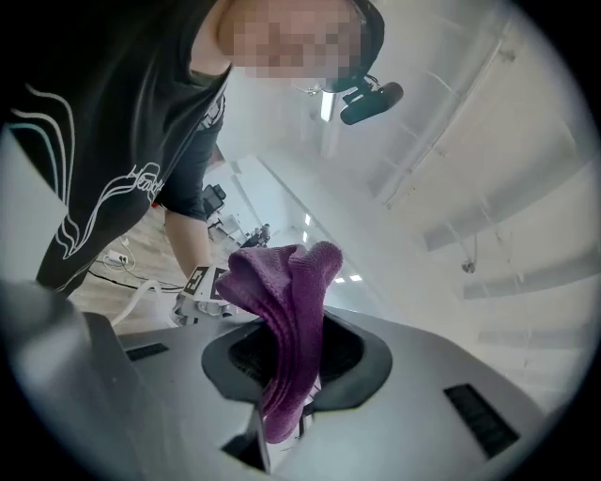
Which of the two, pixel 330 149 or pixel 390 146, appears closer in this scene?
pixel 390 146

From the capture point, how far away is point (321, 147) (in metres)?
2.868

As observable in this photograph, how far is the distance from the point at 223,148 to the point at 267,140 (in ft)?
3.791

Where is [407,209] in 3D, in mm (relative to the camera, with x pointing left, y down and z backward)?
(-2019, -528, -2282)

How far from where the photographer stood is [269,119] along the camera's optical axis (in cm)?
276.1

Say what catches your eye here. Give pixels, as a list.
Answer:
- cloth (291, 319)

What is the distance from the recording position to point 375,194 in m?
2.670

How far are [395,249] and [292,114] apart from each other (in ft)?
12.400

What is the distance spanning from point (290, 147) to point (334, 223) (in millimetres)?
2329

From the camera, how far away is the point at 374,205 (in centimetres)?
267.1

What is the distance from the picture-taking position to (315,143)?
118.91 inches

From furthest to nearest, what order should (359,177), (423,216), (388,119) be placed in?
(359,177), (423,216), (388,119)

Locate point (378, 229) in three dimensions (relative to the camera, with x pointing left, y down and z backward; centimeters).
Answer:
(-151.9, -14.0, -252.7)

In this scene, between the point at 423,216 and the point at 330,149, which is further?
the point at 330,149

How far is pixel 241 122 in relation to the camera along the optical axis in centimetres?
245.0

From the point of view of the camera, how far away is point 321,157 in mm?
3106

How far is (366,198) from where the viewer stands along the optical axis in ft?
8.929

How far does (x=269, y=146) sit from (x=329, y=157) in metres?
1.593
